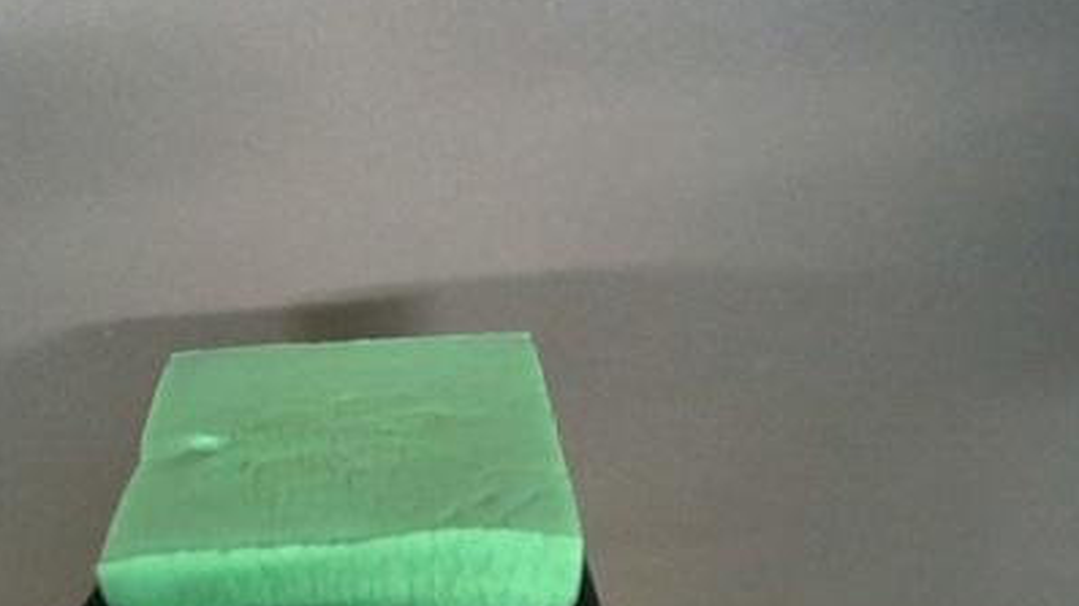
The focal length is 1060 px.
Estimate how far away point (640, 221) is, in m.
0.222
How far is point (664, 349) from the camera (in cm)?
23.0
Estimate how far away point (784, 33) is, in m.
0.215
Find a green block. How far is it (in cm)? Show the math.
Location: (343, 561)
Endpoints: (107, 597), (577, 591)
Size in the image = √((577 − 107)² + (597 − 591)²) = 470 px
Actual size ≈ 5.8 cm
Distance = focal length × actual size / size in the image = 1060 × 5.8 / 470 = 13.1 cm
